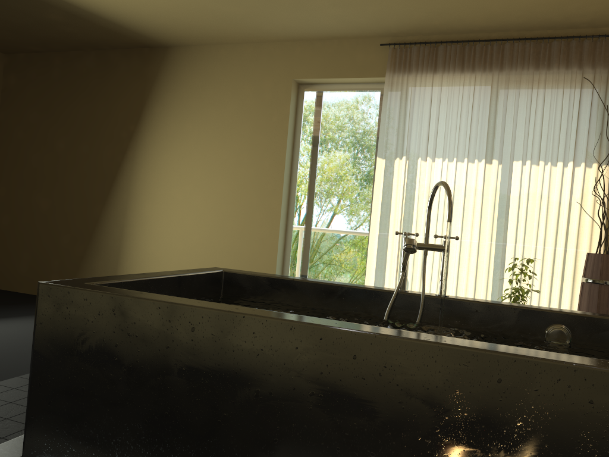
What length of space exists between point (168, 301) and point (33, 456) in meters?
0.66

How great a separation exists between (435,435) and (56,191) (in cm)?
545

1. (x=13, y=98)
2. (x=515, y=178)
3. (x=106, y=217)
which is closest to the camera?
(x=515, y=178)

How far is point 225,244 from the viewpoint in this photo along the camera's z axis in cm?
496

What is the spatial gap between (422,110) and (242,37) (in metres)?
1.79

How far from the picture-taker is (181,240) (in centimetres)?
512

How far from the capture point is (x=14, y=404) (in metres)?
2.57

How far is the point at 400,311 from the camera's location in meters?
2.17

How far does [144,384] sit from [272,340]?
15.9 inches

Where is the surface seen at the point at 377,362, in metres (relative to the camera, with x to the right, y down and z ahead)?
(0.17, 0.33, 1.22)

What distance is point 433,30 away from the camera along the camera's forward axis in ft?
14.0

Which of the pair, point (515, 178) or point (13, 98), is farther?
point (13, 98)

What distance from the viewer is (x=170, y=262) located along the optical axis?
5.15 metres

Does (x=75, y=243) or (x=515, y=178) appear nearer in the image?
(x=515, y=178)

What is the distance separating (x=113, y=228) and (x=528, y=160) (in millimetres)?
3958

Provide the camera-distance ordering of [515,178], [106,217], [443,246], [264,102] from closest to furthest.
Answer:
[443,246]
[515,178]
[264,102]
[106,217]

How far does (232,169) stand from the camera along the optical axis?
4966mm

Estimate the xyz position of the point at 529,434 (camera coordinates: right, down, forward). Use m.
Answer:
(0.47, 0.45, 1.11)

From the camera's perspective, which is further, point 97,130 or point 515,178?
point 97,130

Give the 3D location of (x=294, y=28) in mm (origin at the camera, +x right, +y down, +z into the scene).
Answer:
(-83, -1632, 4481)

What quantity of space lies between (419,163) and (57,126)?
391cm

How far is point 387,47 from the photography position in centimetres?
450

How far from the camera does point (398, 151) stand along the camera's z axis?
4.40 meters
